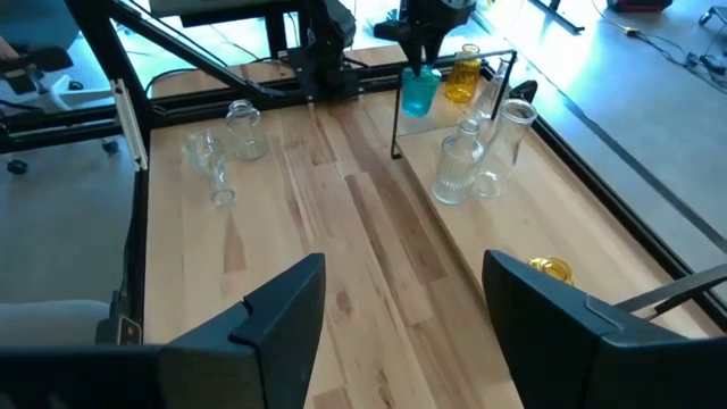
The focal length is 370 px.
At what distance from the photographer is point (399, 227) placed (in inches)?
22.65

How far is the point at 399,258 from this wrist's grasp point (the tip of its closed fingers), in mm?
437

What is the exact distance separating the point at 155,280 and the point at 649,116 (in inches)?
108.48

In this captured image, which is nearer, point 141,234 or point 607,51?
point 141,234

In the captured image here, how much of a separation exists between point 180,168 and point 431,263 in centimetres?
45.1

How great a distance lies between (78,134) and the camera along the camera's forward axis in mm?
660

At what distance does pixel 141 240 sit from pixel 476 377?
0.499 metres

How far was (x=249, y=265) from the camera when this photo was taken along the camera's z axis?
1.713ft

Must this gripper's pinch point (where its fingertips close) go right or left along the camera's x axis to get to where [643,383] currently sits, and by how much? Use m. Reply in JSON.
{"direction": "right", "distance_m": 0.028}

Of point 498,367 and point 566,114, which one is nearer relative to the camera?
point 498,367

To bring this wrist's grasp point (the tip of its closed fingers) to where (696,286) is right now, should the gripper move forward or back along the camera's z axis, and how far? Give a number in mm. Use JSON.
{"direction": "forward", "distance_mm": 229}

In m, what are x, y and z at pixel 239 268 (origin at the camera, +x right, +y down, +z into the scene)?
(-0.185, 0.091, 0.517)

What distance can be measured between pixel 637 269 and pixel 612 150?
1.806 metres

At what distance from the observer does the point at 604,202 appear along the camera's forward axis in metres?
0.624

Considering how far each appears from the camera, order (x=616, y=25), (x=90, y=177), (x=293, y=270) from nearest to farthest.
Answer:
(x=293, y=270)
(x=90, y=177)
(x=616, y=25)

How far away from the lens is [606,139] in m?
2.095

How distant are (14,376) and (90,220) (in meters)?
1.903

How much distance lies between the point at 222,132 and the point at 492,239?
52.1 centimetres

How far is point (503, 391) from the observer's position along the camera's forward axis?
1.417 ft

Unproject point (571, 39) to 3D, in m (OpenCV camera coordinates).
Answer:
(1.578, -1.290, 2.860)

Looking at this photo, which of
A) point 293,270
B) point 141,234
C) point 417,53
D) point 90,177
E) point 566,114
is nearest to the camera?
point 293,270

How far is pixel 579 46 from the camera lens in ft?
9.177

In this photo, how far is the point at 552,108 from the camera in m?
2.270

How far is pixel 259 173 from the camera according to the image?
63.5 centimetres

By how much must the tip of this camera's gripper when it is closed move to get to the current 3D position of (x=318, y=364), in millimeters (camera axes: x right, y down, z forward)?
(-73, 175, 333)

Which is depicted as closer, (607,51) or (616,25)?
(607,51)

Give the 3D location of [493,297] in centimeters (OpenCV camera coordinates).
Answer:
(3.2, 2.5, 9.7)
